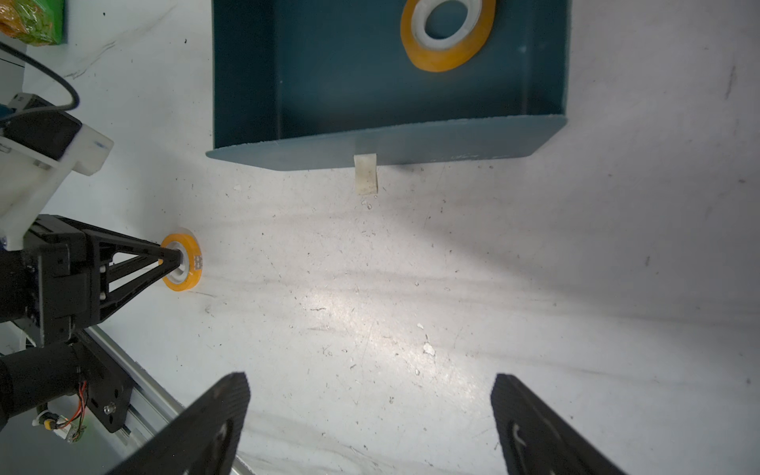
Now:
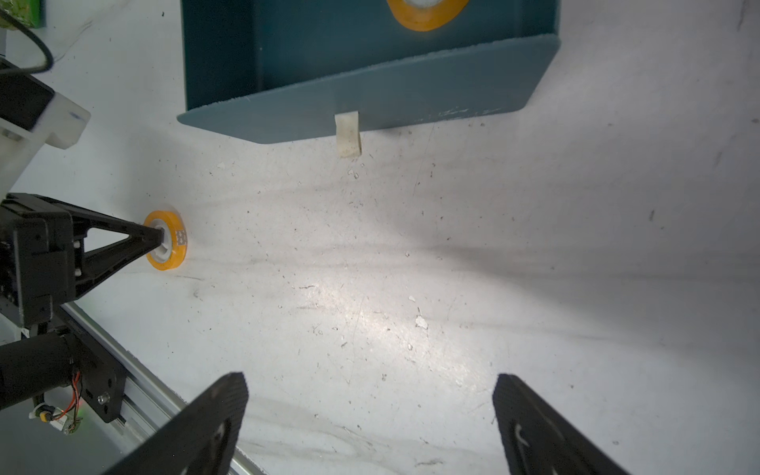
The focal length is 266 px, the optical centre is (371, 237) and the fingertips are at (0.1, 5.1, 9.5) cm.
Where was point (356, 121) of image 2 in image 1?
[374, 162]
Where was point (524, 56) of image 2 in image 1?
[534, 126]
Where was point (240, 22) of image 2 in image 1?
[263, 58]
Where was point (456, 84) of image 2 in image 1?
[471, 140]
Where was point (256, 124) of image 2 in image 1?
[279, 159]
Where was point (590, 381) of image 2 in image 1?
[589, 413]
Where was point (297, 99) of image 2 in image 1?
[321, 145]
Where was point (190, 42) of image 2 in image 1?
[218, 81]
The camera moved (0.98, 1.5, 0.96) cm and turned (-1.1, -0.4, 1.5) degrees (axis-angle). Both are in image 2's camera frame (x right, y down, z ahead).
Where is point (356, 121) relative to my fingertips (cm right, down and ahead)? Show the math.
Same point in image 1: (374, 162)
Lens distortion: small
With the camera's turn undone = (374, 162) rotated by (1.1, 0.4, -1.5) degrees = (374, 156)
Shift in y = 156 - 121 = 35 px
Pixels from centre = 156 - 237 = -81 px
Depth = (focal length · move down - pixels from centre · move ahead) / shift = (266 · 1.5 - (-81) · 0.96) / 35 = (399 - (-77.76)) / 35 = 476.76 / 35 = 13.6 cm
Right of the camera ≈ -0.7 cm
Down from the camera ≈ -5.6 cm
Offset = (right, down, depth) - fingertips = (-0.7, -5.6, 13.6) - (0.1, 5.1, 9.5) = (-0.8, -10.7, 4.1) cm
Between the fingers? no
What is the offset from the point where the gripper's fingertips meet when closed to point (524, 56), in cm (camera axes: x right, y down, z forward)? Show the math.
Same point in image 1: (534, 126)
Lens distortion: small
With the camera's turn undone = (534, 126) rotated by (1.1, 0.4, -1.5) degrees = (535, 115)
Shift in y = 115 - 56 = 59 px
Pixels from centre = 115 - 237 = -122 px
Depth = (focal length · move down - pixels from centre · move ahead) / shift = (266 · 1.5 - (-122) · 0.96) / 59 = (399 - (-117.12)) / 59 = 516.12 / 59 = 8.7 cm
Right of the camera ≈ 5.0 cm
Down from the camera ≈ -5.6 cm
Offset = (right, down, depth) - fingertips = (5.0, -5.6, 8.7) - (0.1, 5.1, 9.5) = (4.9, -10.7, -0.8) cm
Between the fingers? no
